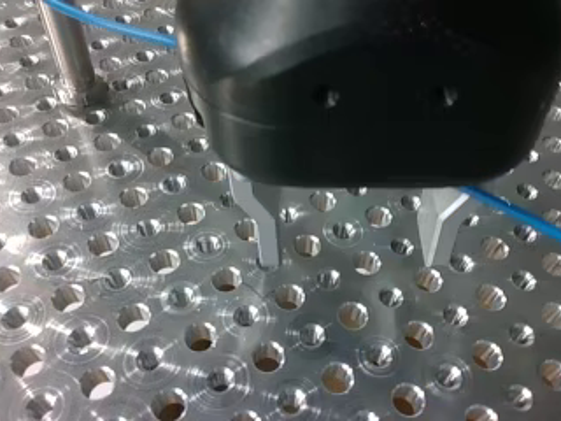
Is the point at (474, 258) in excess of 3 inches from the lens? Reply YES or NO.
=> YES.
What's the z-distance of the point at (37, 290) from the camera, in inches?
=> 6.3
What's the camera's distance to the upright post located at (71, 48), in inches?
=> 7.5
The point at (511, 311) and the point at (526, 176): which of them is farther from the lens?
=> point at (526, 176)
